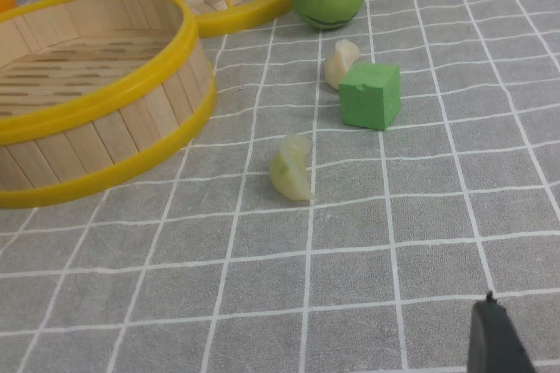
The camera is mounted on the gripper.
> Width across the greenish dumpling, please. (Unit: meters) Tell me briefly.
0.025 m
